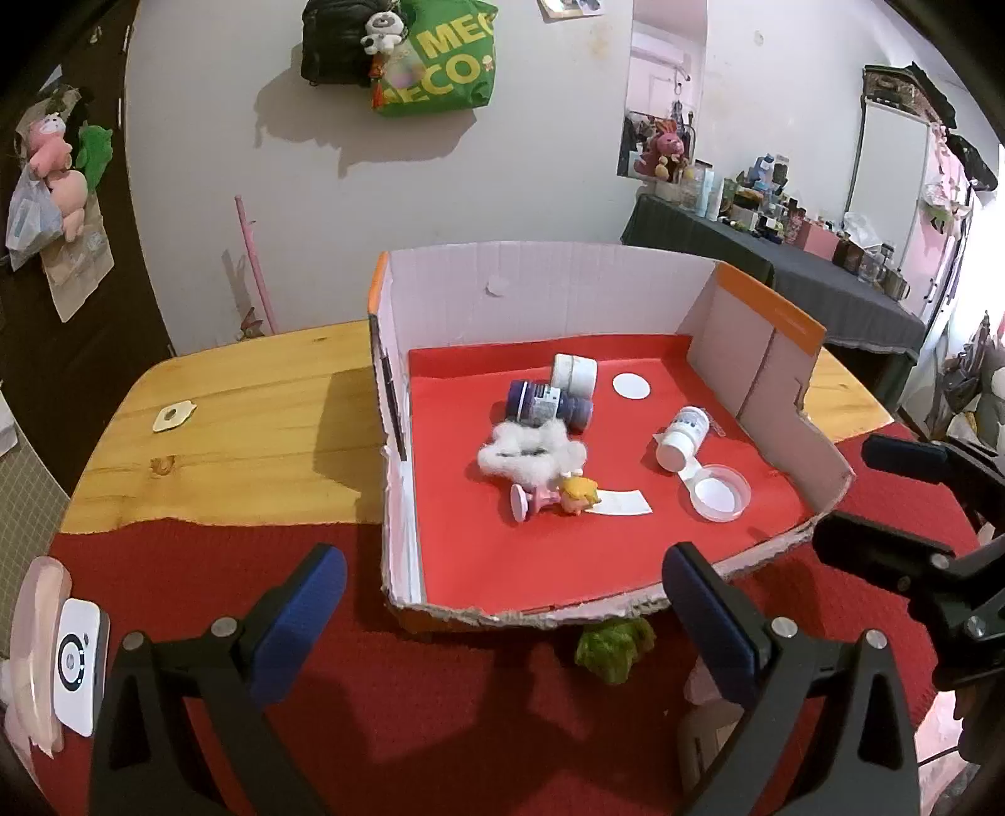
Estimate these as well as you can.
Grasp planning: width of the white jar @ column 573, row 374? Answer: 32 mm
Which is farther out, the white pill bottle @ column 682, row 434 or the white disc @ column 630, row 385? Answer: the white disc
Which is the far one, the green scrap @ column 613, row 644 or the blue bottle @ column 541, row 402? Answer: the blue bottle
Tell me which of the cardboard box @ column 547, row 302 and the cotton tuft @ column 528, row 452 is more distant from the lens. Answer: the cardboard box
